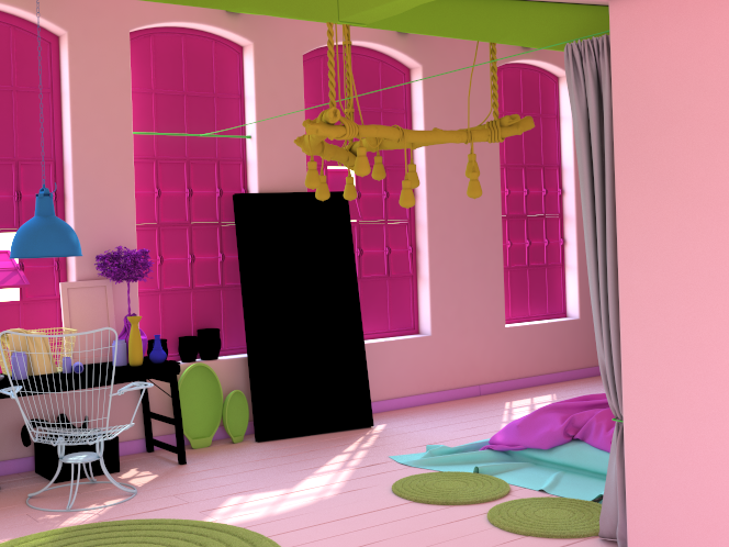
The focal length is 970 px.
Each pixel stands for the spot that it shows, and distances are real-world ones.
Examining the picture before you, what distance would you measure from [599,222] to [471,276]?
5434 mm

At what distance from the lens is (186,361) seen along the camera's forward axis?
8.56m

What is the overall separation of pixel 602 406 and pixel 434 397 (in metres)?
3.04

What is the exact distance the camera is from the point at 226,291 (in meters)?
9.00

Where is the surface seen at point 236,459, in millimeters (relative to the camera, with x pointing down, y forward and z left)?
(1500, 7886, 1034)

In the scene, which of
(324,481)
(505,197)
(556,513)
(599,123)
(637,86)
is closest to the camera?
(637,86)

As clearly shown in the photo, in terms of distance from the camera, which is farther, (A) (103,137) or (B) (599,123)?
(A) (103,137)

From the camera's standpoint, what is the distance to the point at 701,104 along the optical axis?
4593 millimetres

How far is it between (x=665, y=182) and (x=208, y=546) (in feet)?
10.4

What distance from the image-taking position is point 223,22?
869cm

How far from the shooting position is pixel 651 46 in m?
4.79

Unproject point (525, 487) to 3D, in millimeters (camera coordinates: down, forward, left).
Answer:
(1469, 6835, -1106)

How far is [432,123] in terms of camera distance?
402 inches

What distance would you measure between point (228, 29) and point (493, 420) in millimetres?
4375

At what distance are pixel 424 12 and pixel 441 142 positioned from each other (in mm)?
972

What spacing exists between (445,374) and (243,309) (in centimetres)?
266

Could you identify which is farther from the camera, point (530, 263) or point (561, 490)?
point (530, 263)

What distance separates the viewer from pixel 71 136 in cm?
785

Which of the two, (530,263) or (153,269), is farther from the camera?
(530,263)

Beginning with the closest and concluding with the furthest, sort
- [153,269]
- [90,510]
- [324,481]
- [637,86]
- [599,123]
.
[637,86], [599,123], [90,510], [324,481], [153,269]

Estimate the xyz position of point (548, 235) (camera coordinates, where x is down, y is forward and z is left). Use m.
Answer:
(-0.45, 11.63, -2.18)

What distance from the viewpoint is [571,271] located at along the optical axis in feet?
38.4

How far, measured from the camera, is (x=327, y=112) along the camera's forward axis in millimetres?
5533
